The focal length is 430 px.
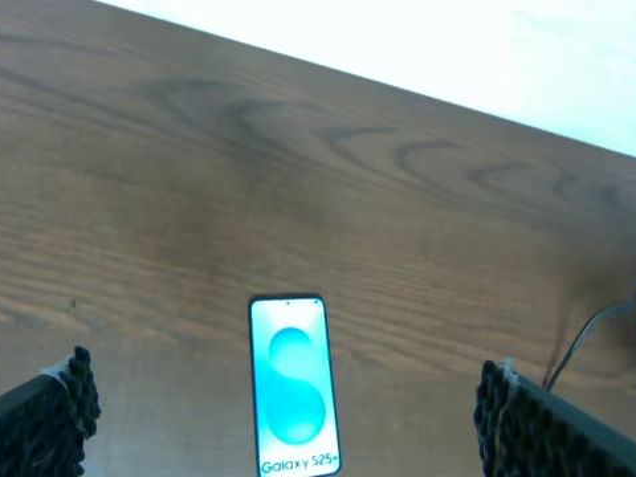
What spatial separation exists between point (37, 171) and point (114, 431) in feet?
0.790

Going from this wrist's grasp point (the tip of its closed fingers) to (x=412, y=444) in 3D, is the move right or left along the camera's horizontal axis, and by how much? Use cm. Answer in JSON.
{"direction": "right", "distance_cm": 9.7}

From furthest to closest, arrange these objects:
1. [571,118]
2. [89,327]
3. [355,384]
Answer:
[571,118] → [355,384] → [89,327]

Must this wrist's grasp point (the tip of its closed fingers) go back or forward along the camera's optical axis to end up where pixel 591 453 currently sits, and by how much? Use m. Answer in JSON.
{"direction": "back", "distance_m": 0.025}

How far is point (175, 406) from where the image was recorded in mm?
357

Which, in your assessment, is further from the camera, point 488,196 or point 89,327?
point 488,196

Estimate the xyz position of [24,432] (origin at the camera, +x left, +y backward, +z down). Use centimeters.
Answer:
(5.3, -7.3, 3.5)

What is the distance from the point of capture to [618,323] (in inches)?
22.03

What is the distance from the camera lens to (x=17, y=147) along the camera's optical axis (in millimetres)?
379

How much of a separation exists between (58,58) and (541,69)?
54.2 cm

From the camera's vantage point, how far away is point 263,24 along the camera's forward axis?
1.574 ft

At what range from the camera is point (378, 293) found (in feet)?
1.501

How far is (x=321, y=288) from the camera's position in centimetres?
43.8

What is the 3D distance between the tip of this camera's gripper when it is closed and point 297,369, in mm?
313

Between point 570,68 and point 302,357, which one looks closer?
point 302,357

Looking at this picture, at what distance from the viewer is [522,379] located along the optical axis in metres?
0.092

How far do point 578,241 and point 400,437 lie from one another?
36.3 cm

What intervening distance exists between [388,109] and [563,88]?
0.222 metres

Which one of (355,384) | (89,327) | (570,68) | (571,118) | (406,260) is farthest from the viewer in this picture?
(571,118)

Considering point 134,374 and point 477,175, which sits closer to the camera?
point 134,374

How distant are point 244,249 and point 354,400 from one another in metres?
0.179

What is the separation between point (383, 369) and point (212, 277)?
191 mm

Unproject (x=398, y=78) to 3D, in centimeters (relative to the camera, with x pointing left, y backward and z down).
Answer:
(-10.1, -55.3, -20.3)

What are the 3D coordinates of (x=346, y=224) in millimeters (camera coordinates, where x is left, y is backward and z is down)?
(-30, -471, -15)

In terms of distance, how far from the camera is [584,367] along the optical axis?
520 mm

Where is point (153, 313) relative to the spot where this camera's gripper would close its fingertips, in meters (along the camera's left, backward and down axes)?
(0.140, -0.279, 0.033)

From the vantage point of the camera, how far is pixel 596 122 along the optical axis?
2.028ft
